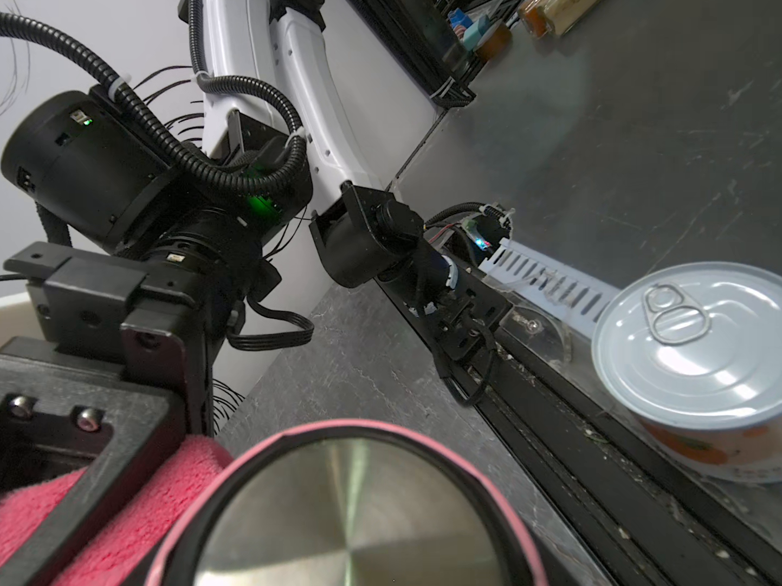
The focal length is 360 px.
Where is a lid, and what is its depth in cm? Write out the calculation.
Location: (712, 338)
Edges: (711, 262), (711, 429)
Apparent size = 429 − 262 = 167 px
Actual size ≈ 7.3 cm
Depth = focal length × actual size / apparent size = 360 × 7.3 / 167 = 15.7 cm
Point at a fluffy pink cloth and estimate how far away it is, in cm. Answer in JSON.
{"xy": [142, 523], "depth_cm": 10.6}
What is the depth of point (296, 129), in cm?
25.1
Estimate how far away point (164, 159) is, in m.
0.203
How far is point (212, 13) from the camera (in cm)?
30.1
